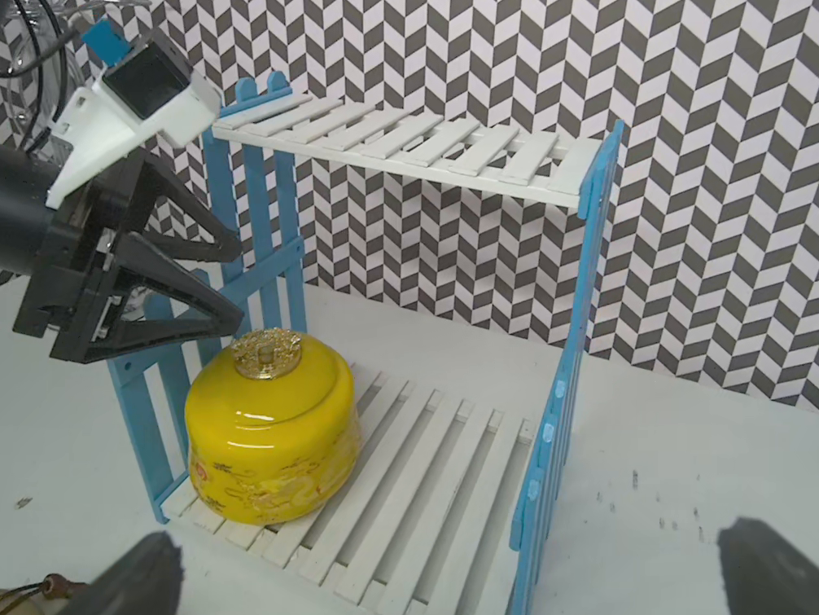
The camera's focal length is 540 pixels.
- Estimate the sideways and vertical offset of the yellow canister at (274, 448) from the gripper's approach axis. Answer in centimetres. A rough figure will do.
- You'd move 10 centimetres to the left and 21 centimetres down.
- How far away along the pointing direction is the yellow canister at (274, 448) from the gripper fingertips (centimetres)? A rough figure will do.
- Still 22 centimetres.
